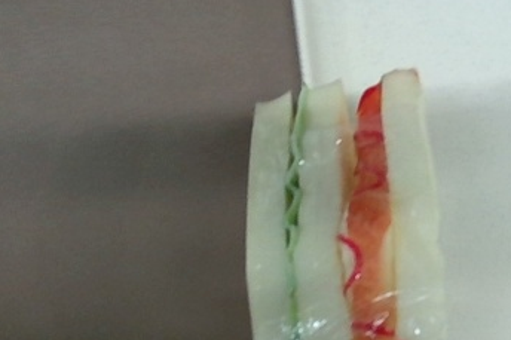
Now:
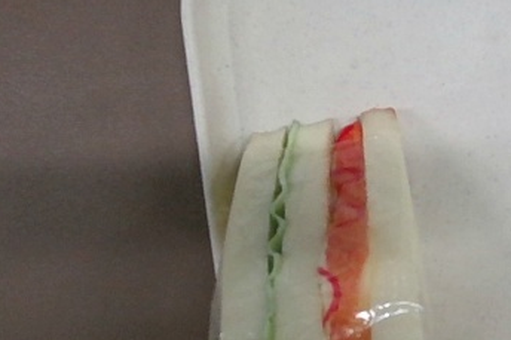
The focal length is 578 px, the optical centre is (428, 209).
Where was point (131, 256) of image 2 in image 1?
[234, 107]
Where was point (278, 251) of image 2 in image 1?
moved
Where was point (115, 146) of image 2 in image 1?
[220, 12]
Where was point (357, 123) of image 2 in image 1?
moved
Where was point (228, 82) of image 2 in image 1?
out of view
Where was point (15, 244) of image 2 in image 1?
[141, 96]
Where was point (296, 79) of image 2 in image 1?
out of view
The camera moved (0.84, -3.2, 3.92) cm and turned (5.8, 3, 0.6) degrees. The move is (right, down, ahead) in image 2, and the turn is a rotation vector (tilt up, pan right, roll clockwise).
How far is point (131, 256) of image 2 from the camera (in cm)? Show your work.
Match in image 1: (234, 107)
Lens distortion: small
Corrected for the turn = (234, 107) rotated by (-5.8, -3, -0.6) degrees = (202, 167)
Disparity in y = 167 − 256 = -89 px
Pixels from centre = 167 − 209 = -42 px
Depth = (focal length × move down − pixels from centre × move ahead) / disparity = (578 × (-3.2) − (-42) × 3.92) / (-89) = (-1849.6 − (-164.64)) / (-89) = -1684.96 / (-89) = 18.9 cm
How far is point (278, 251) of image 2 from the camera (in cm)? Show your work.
Match in image 1: it moved, so can't triangulate
Depth ≈ 14.1 cm
